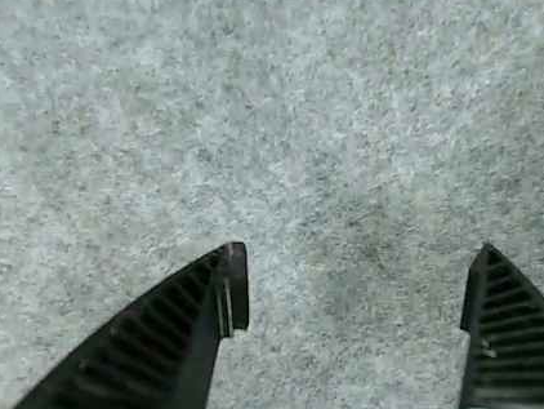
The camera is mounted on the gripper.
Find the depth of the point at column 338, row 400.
224 mm

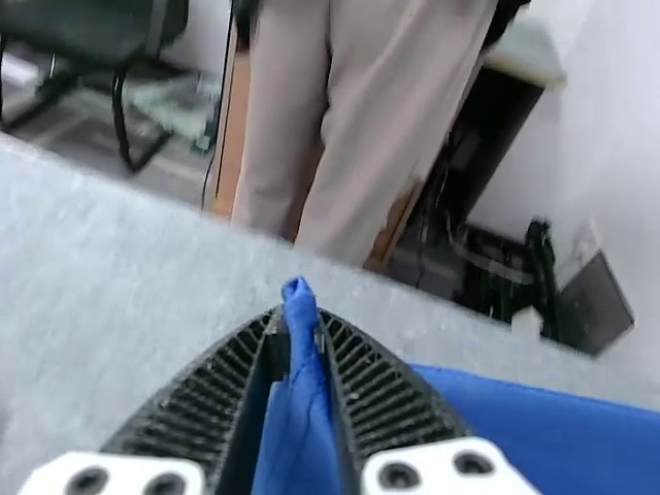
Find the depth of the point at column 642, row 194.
992 mm

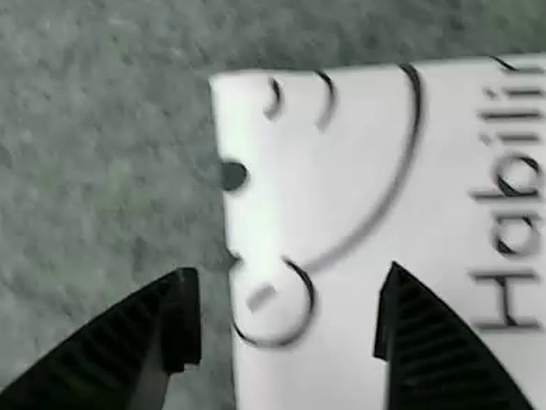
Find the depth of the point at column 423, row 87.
182 mm

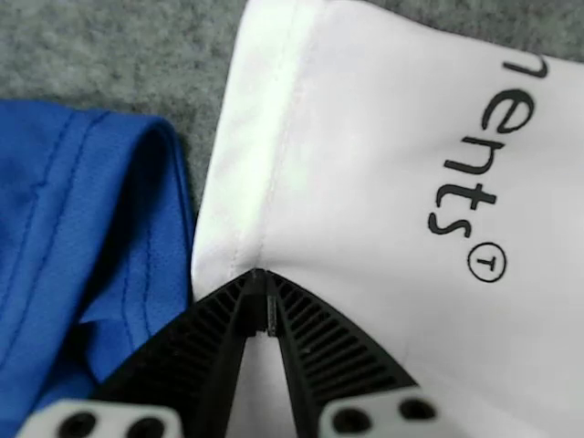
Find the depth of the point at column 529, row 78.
118 mm

